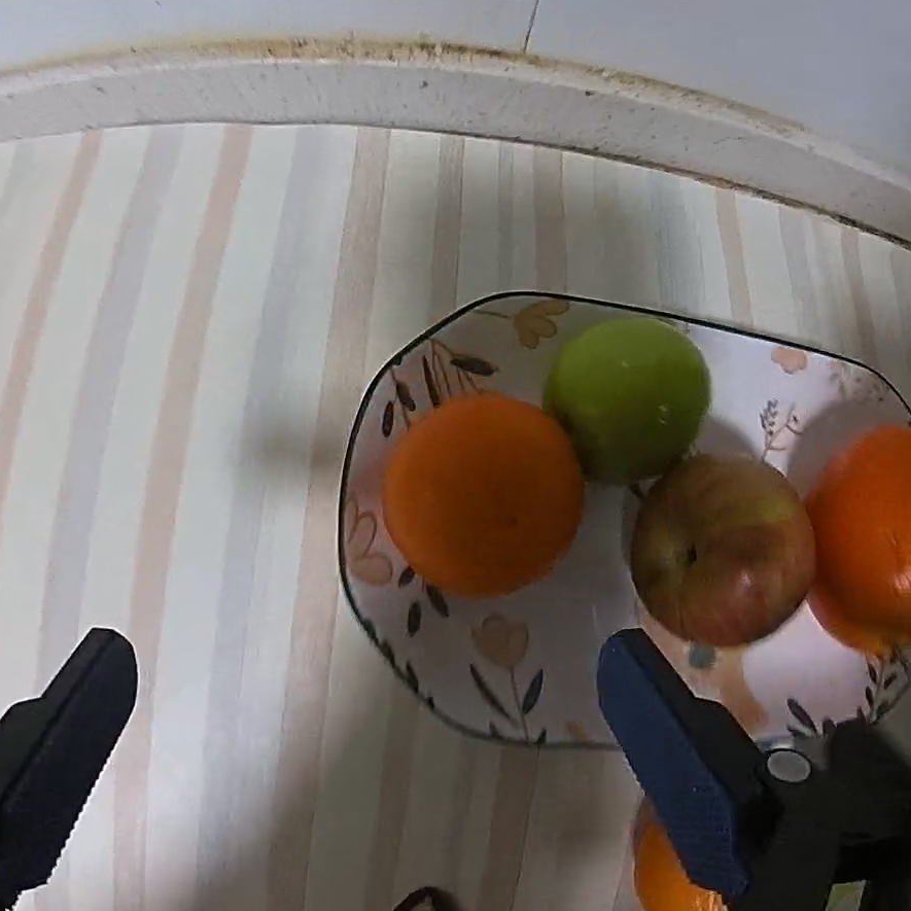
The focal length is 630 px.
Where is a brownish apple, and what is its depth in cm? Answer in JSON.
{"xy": [722, 555], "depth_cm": 16.2}
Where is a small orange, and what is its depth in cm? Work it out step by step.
Position in the image: (482, 485)
Opposite edges: (398, 547), (569, 442)
Size in pixels = sqrt((569 - 398)^2 + (547 - 442)^2) = 201 px
True size: about 6.0 cm
Depth = focal length * true size / size in pixels = 630 * 6.0 / 201 = 18.8 cm
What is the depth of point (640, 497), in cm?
22.1
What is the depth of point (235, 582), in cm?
22.5
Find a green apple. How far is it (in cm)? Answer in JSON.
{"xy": [630, 383], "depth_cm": 17.9}
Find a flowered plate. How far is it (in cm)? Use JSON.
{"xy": [504, 666], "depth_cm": 20.6}
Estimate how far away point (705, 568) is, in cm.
16.5
